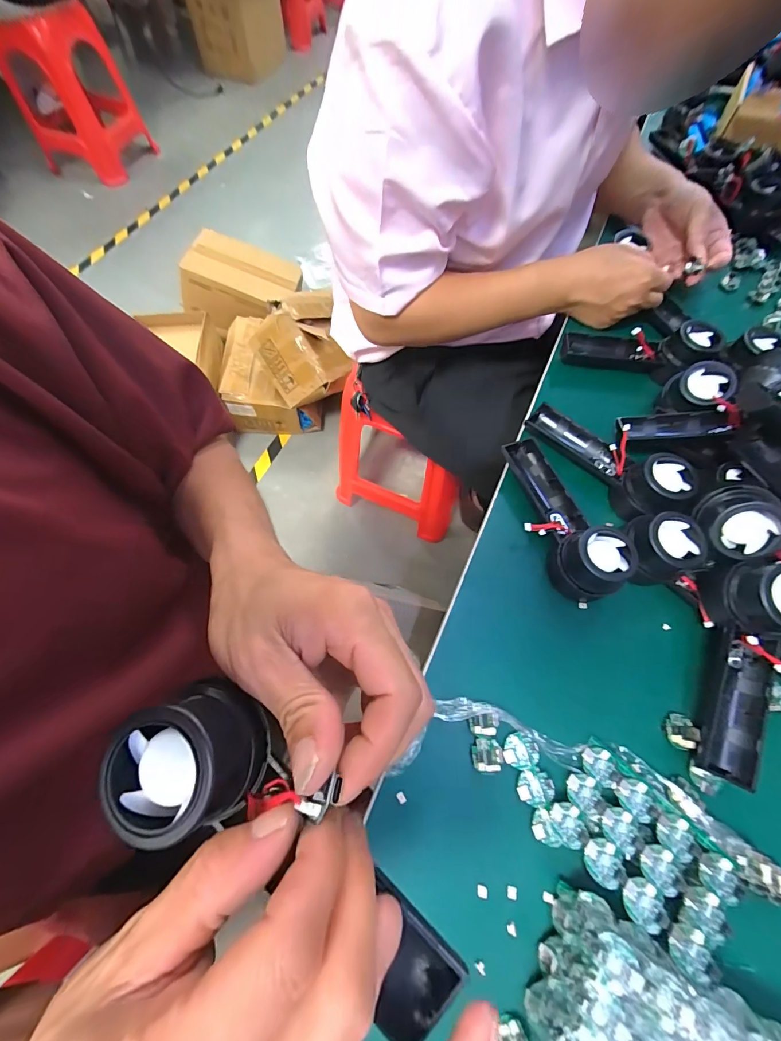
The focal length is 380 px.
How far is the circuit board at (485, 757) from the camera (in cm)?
28.3
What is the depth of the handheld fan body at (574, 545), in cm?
34.7
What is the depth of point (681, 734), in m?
0.29
